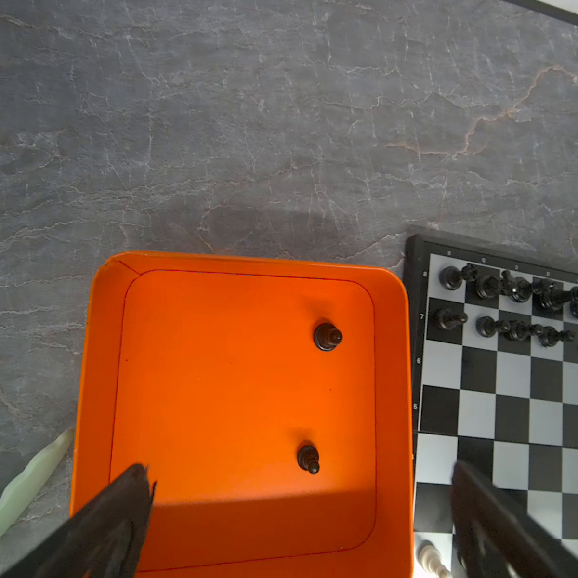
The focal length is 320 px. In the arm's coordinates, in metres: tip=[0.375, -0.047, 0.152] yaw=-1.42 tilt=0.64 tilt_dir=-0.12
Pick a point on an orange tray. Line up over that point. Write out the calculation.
Orange tray: at (213, 388)
Where the gripper would land: (260, 400)
Gap right in the image: about -0.033 m
Gap up in the image: about 0.009 m
Image right, in the arm's axes = (cos(yaw), sin(yaw)) = (cos(-1.42), sin(-1.42)) = (0.150, -0.989)
Image up, in the arm's axes = (-sin(yaw), cos(yaw)) = (0.989, 0.150)
Move = gap right * image right + gap up * image up = -0.033 * (0.150, -0.989) + 0.009 * (0.989, 0.150) = (0.004, 0.034) m
Goal = tip + move = (0.375, -0.047) + (0.004, 0.034) = (0.379, -0.013) m
Distance to move = sqrt(0.004^2 + 0.034^2) = 0.034 m
Lined up to begin with (within 0.02 m)? 0.034 >= 0.02, so no
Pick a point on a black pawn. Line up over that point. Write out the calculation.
Black pawn: at (447, 318)
Where the gripper would land: (260, 400)
Gap right in the image: about 0.137 m
Gap up in the image: about 0.054 m
Image right, in the arm's axes = (cos(yaw), sin(yaw)) = (cos(-1.42), sin(-1.42)) = (0.150, -0.989)
Image up, in the arm's axes = (-sin(yaw), cos(yaw)) = (0.989, 0.150)
Move = gap right * image right + gap up * image up = 0.137 * (0.150, -0.989) + 0.054 * (0.989, 0.150) = (0.074, -0.127) m
Goal = tip + move = (0.375, -0.047) + (0.074, -0.127) = (0.449, -0.174) m
Distance to move = sqrt(0.074^2 + (-0.127)^2) = 0.147 m
Lined up to begin with (within 0.02 m)? 0.147 >= 0.02, so no
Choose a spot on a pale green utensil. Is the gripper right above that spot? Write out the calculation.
Pale green utensil: at (20, 490)
Where the gripper would land: (260, 400)
Gap right in the image: about -0.131 m
Gap up in the image: about -0.035 m
Image right, in the arm's axes = (cos(yaw), sin(yaw)) = (cos(-1.42), sin(-1.42)) = (0.150, -0.989)
Image up, in the arm's axes = (-sin(yaw), cos(yaw)) = (0.989, 0.150)
Move = gap right * image right + gap up * image up = -0.131 * (0.150, -0.989) + (-0.035) * (0.989, 0.150) = (-0.054, 0.124) m
Goal = tip + move = (0.375, -0.047) + (-0.054, 0.124) = (0.321, 0.077) m
Distance to move = sqrt((-0.054)^2 + 0.124^2) = 0.135 m
Lined up (within 0.02 m)? 0.135 >= 0.02, so no
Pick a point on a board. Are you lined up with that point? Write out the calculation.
Board: at (570, 424)
Where the gripper would land: (260, 400)
Gap right in the image: about 0.251 m
Gap up in the image: about -0.025 m
Image right, in the arm's axes = (cos(yaw), sin(yaw)) = (cos(-1.42), sin(-1.42)) = (0.150, -0.989)
Image up, in the arm's axes = (-sin(yaw), cos(yaw)) = (0.989, 0.150)
Move = gap right * image right + gap up * image up = 0.251 * (0.150, -0.989) + (-0.025) * (0.989, 0.150) = (0.013, -0.252) m
Goal = tip + move = (0.375, -0.047) + (0.013, -0.252) = (0.388, -0.299) m
Distance to move = sqrt(0.013^2 + (-0.252)^2) = 0.252 m
Lined up (within 0.02 m)? 0.252 >= 0.02, so no
